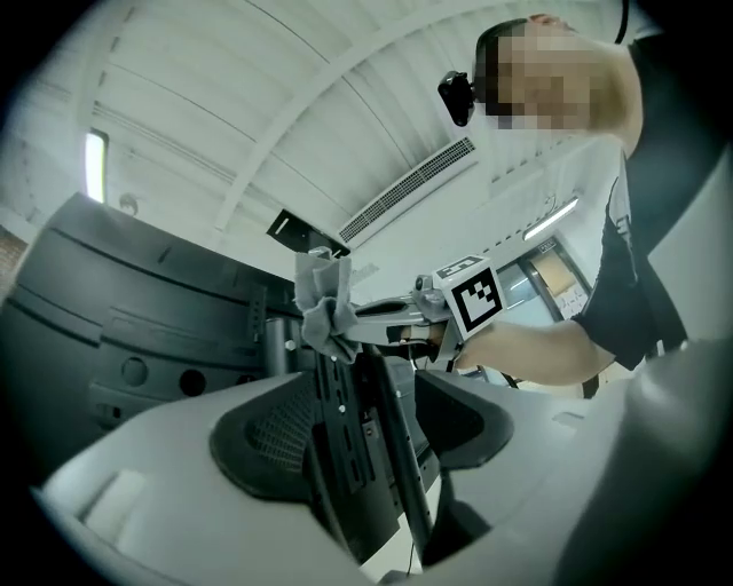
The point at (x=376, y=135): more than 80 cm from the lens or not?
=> Yes
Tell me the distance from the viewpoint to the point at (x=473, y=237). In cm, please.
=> Approximately 250.4 cm
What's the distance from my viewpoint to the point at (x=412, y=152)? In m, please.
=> Approximately 1.257 m
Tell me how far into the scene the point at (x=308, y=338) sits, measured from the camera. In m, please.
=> Approximately 0.185 m
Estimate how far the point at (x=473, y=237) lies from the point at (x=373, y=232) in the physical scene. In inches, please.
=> Approximately 76.0 in
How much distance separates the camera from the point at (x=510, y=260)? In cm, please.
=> Approximately 293.8 cm
